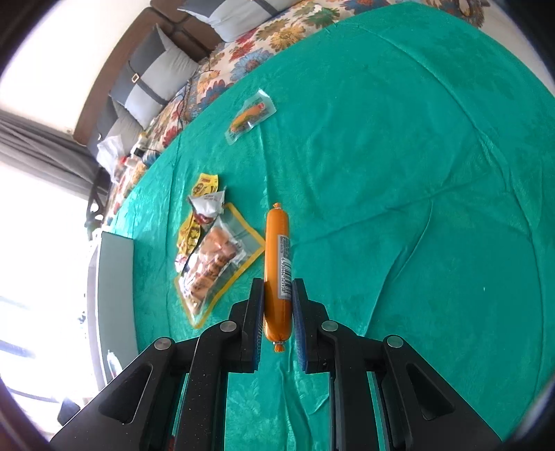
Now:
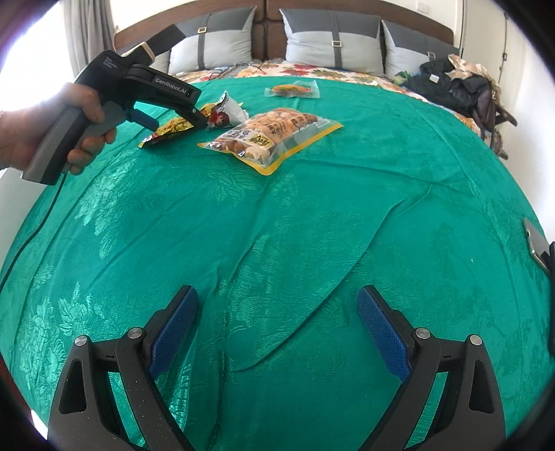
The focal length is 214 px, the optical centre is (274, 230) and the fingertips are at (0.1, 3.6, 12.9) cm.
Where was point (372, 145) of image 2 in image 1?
[354, 167]
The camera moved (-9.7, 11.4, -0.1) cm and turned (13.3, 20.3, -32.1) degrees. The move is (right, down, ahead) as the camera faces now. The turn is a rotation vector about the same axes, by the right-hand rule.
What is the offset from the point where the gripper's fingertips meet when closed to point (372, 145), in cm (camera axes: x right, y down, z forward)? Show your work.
In image 1: (354, 167)
Lens distortion: too large to triangulate
Depth ≈ 21.4 cm
Right of the camera ≈ 11.2 cm
Down from the camera ≈ -9.7 cm
From the fingertips = (right, down, depth) − fingertips = (11.2, -9.7, 21.4) − (0.1, 3.6, 12.9) = (11.1, -13.3, 8.5) cm
Is that point where the fingertips would close? no
